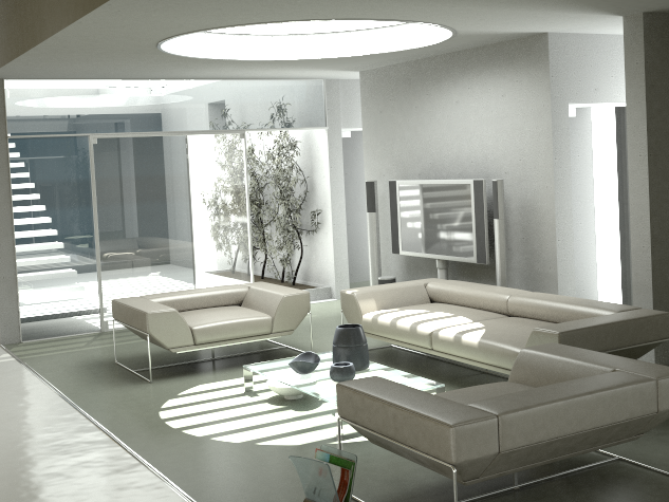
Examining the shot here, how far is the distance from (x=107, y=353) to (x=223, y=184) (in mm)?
2615

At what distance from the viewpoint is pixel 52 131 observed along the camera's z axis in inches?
385

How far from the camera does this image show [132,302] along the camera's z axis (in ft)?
26.5

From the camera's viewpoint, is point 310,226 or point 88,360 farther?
point 310,226

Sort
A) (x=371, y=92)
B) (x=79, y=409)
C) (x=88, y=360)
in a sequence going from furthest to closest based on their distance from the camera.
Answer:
(x=371, y=92)
(x=88, y=360)
(x=79, y=409)

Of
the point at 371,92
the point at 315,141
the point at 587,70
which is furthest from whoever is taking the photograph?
the point at 315,141

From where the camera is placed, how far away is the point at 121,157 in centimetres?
1011

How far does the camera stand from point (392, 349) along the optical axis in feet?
27.6

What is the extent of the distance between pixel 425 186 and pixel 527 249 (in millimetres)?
1382

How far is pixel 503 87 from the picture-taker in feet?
27.5

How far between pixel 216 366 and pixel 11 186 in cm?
319

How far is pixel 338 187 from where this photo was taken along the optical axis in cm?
1147

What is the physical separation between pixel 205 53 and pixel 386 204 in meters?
2.85

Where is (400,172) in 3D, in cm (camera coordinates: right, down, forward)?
(70, -84, 1002)

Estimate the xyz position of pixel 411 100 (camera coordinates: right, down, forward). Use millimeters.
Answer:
(805, -1566, 9700)

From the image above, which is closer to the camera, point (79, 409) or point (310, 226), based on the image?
point (79, 409)

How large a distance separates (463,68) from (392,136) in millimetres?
1445

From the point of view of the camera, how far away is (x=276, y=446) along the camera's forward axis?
5.73 m

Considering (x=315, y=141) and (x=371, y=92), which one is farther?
(x=315, y=141)

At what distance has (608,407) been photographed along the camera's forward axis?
4.38 meters

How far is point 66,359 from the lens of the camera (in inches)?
344

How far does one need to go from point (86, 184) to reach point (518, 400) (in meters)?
6.83

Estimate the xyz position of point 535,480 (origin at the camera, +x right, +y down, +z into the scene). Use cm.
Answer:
(103, 118, 486)
